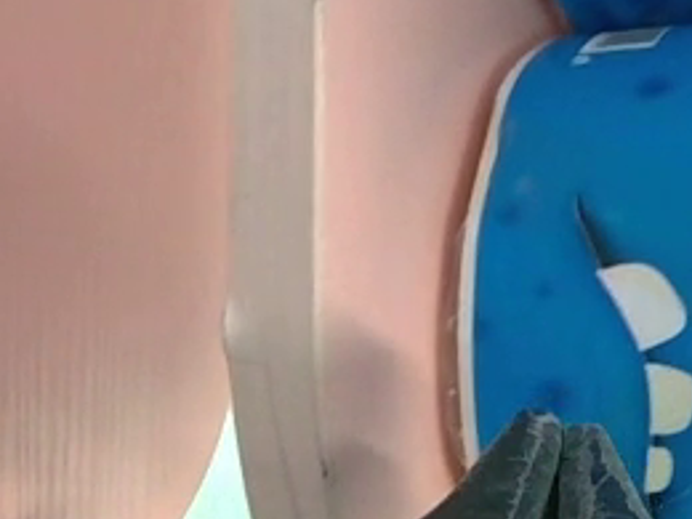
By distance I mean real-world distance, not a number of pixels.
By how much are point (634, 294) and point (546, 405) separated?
0.074 feet

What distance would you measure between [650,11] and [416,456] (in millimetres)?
88

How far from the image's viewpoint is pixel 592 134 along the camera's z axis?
7.19 inches

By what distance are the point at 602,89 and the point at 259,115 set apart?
0.06 metres

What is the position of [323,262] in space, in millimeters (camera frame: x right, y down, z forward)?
(-2, 0, 160)

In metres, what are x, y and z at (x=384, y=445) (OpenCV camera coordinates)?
(0.006, 0.027, 0.171)

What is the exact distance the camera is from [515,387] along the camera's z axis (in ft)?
0.59

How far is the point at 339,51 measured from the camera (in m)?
0.16

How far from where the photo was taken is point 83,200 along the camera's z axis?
0.35 m

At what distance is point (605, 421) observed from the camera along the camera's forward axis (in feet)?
0.57

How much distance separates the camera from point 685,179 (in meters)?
0.17

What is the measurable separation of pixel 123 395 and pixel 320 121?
0.22m

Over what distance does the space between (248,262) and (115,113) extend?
0.21 metres

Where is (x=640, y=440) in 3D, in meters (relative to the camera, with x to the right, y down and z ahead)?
(0.045, 0.028, 0.171)

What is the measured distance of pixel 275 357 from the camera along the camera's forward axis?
0.534 feet

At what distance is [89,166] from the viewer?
354mm

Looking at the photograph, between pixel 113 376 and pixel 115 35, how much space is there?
0.10 m

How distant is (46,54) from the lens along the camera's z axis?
344 millimetres
